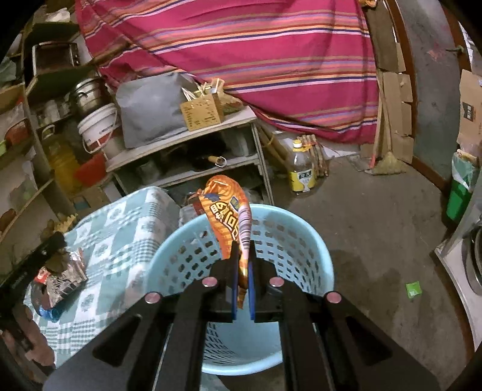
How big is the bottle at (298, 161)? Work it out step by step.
Real size ≈ 31.1 cm
Edges: (295, 139), (304, 193)
Size in the image = √((304 − 295)² + (193 − 139)²) = 55 px
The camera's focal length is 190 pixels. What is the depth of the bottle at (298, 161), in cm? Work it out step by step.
Distance from the camera = focal length × real size ÷ size in the image = 190 × 31.1 ÷ 55 = 107.4 cm
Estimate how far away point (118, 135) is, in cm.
91.6
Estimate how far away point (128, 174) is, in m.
0.886
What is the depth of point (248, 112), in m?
0.776
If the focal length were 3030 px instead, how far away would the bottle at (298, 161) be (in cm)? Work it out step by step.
Distance from the camera = focal length × real size ÷ size in the image = 3030 × 31.1 ÷ 55 = 1713.3 cm
